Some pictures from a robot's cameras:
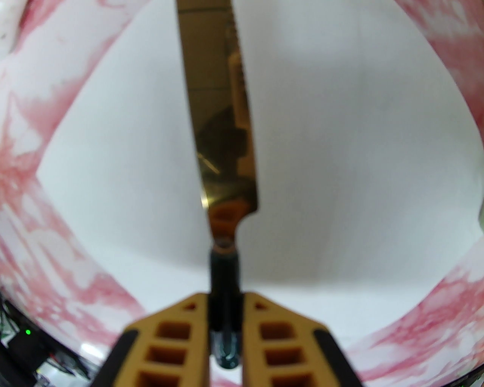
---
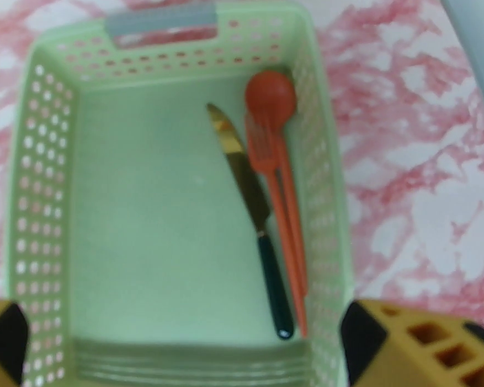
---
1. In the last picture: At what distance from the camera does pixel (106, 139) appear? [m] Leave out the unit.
0.295
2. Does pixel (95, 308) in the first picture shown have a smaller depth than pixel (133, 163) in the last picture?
Yes.
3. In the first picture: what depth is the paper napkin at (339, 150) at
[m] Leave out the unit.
0.086
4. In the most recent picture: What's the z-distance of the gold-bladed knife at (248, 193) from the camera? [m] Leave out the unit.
0.279
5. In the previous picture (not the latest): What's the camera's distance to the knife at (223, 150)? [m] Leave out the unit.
0.061
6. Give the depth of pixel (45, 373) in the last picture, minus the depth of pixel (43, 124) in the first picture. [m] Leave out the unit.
0.103
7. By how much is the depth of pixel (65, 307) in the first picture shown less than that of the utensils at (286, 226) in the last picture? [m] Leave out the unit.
0.104
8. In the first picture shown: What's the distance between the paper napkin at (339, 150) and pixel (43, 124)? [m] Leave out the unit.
0.160
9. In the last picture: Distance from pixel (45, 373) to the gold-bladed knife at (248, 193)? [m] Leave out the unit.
0.212
